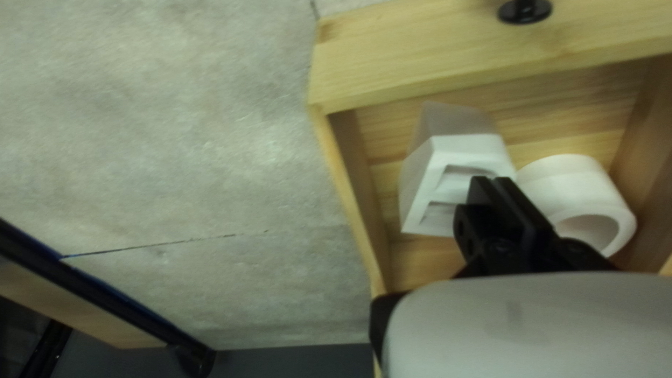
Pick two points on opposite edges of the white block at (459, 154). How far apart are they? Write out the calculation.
Real size ≈ 7.3 cm
Endpoints: (449, 236), (466, 106)
Apparent size = √((466 - 449)² + (236 - 106)²) = 131 px
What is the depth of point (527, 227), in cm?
12.1
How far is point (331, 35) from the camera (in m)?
0.155
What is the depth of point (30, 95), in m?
0.212
